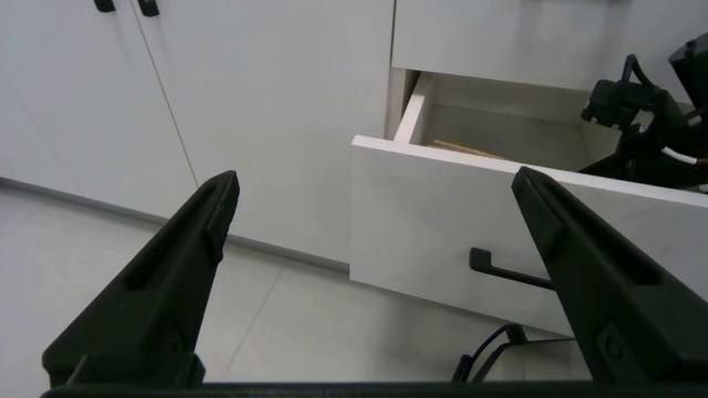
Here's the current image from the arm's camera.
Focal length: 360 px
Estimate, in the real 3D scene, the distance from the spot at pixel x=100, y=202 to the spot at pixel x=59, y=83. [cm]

38.8

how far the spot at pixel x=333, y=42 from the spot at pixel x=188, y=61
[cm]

24.2

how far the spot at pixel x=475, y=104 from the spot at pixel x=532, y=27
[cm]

29.6

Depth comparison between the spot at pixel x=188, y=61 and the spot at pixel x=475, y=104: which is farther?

spot at pixel x=475, y=104

